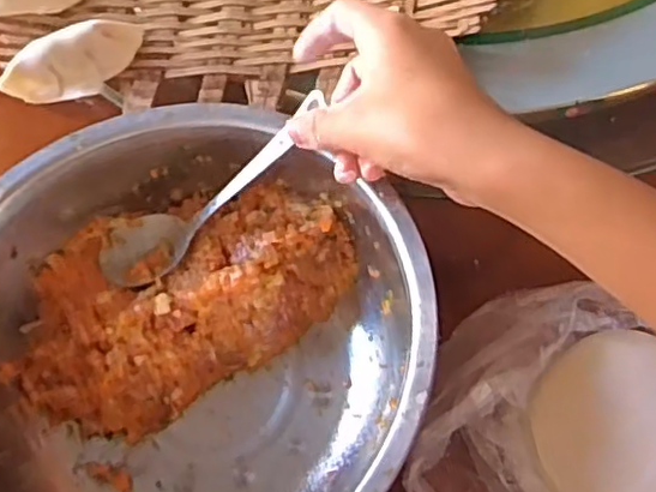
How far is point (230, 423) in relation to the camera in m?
0.392

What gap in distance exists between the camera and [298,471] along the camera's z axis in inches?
14.62

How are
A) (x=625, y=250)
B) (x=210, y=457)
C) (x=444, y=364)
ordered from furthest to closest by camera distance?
1. (x=210, y=457)
2. (x=444, y=364)
3. (x=625, y=250)

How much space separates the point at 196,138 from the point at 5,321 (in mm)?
137

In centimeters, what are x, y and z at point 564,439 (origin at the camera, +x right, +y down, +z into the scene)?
(11.1, 9.1, 32.7)

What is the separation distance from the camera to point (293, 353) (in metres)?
0.402

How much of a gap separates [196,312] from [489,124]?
19.0 centimetres

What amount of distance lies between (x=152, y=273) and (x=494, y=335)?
0.178 m

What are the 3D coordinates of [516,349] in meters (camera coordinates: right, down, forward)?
(0.091, 0.050, 0.340)

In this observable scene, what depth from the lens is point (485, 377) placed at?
334 mm

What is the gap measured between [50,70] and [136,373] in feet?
0.560

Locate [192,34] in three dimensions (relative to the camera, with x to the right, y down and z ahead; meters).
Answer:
(-0.076, -0.124, 0.440)

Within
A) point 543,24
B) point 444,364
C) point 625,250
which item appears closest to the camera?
point 625,250

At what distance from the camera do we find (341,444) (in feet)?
1.217

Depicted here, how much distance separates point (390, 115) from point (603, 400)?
0.170m

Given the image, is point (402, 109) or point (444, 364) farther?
point (444, 364)

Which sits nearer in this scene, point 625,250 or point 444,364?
point 625,250

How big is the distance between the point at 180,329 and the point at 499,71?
231 millimetres

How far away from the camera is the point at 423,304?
31.4 centimetres

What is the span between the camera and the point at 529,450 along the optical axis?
1.088 ft

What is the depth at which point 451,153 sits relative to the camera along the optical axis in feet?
0.878

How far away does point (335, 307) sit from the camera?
1.337ft

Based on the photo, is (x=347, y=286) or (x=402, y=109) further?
(x=347, y=286)
